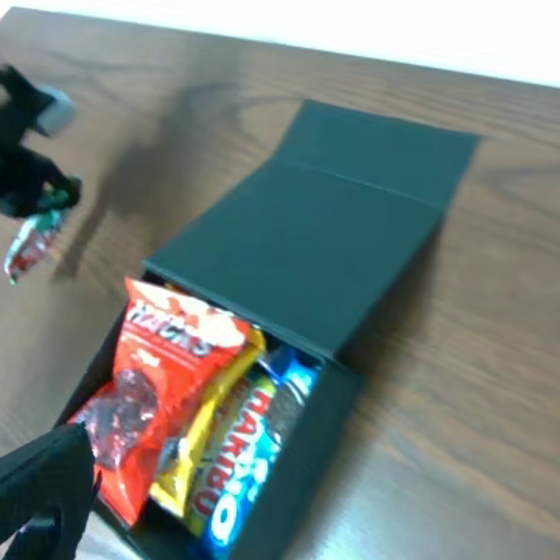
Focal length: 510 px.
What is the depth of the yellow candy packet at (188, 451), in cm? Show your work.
Physical size ~ 13.0 cm
Opposite edges: (162, 505), (237, 355)
Apparent size = sqrt((237 - 162)**2 + (505 - 355)**2) = 168 px
Depth = focal length * physical size / apparent size = 510 * 13.0 / 168 = 39.5 cm
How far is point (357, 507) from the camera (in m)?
0.383
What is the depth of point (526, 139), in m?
0.443
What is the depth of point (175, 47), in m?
0.670
